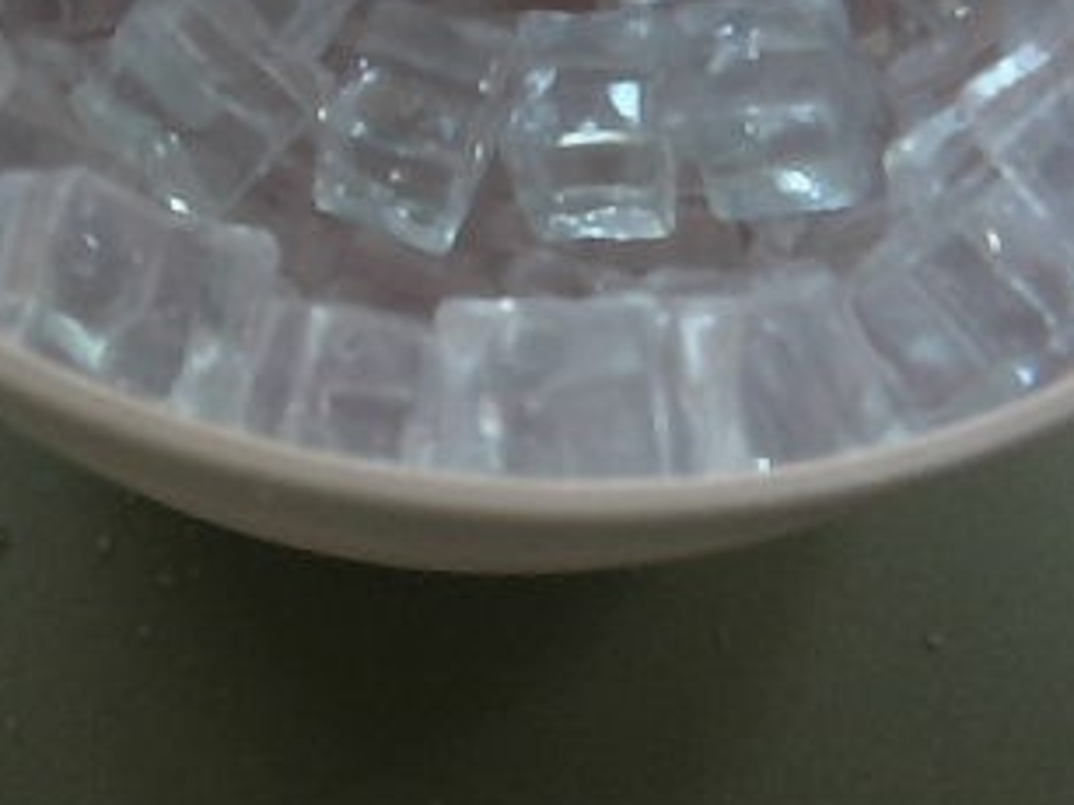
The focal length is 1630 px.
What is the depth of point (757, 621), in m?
0.228
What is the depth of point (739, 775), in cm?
21.9
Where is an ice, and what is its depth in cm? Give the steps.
Location: (411, 127)
Opposite edges: (336, 94), (491, 150)
Size in pixels = sqrt((491 - 336)^2 + (150 - 94)^2) = 165 px
Physical size: about 2.1 cm
Depth = focal length * physical size / size in pixels = 1630 * 2.1 / 165 = 20.7 cm
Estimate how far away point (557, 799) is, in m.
0.216
